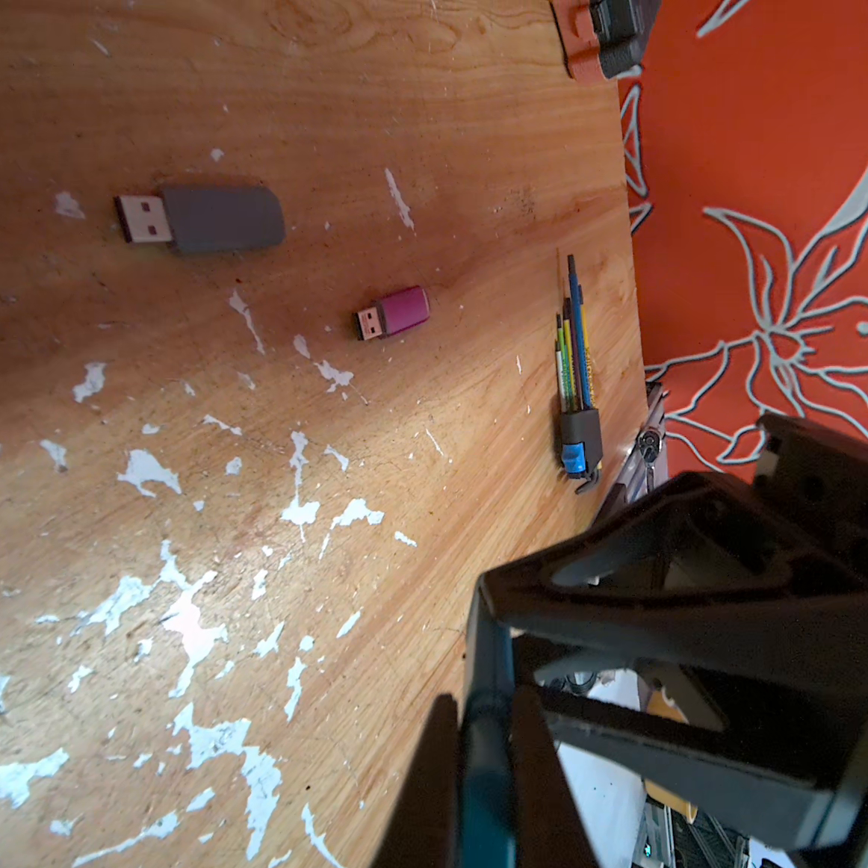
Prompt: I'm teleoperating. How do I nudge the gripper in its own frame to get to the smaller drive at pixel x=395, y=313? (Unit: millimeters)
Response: Left: 41 mm, up: 30 mm, forward: 168 mm

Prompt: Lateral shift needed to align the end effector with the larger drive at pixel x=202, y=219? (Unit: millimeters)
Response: Left: 88 mm

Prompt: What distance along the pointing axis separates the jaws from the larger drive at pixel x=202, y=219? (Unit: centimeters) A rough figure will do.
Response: 11 cm

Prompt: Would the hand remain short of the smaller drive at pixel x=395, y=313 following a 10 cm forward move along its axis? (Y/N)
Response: Y

